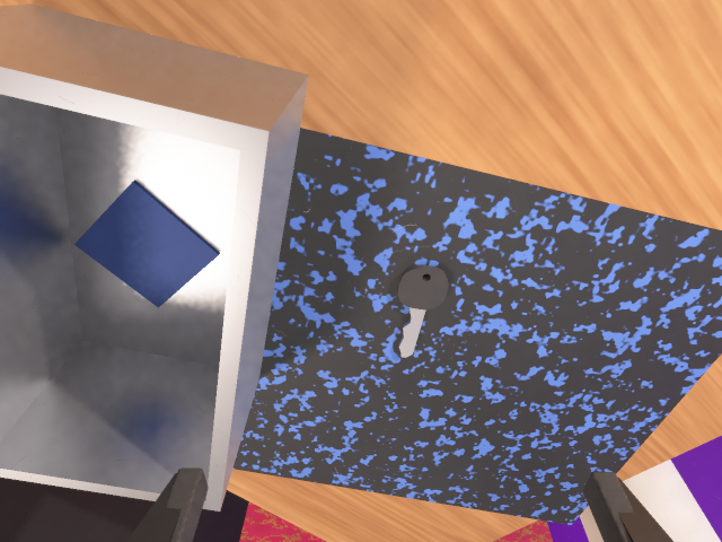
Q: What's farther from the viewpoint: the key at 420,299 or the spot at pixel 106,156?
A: key at 420,299
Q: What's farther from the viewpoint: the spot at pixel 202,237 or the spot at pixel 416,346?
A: spot at pixel 416,346
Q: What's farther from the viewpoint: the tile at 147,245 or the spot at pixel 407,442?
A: spot at pixel 407,442
